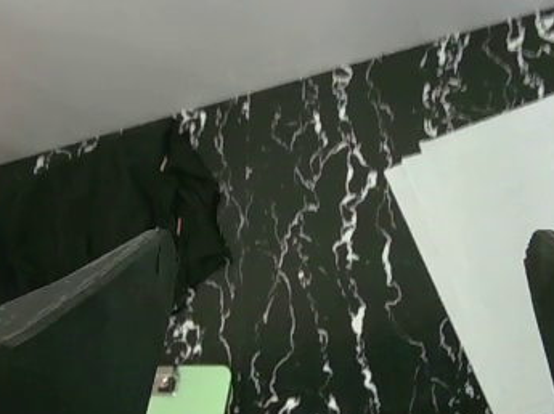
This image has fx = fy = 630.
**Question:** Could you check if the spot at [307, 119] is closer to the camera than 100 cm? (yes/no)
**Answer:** yes

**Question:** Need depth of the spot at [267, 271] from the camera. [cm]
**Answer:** The distance between the lens and the spot at [267, 271] is 68.4 cm.

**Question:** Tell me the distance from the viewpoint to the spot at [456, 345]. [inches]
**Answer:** The range from the camera to the spot at [456, 345] is 22.2 in.

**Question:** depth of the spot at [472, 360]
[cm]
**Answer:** Looking through the camera, the spot at [472, 360] is about 55.1 cm away.

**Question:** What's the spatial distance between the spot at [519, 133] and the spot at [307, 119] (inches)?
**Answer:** The distance separating the spot at [519, 133] and the spot at [307, 119] is roughly 10.1 in.

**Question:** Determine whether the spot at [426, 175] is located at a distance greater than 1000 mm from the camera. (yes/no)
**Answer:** no

